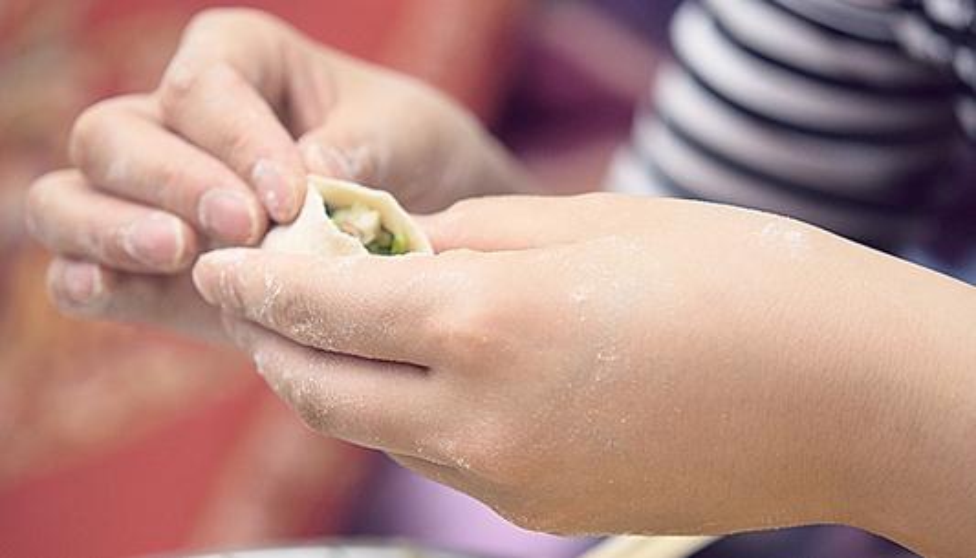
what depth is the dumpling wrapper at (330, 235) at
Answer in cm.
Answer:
Depth: 57.9cm.
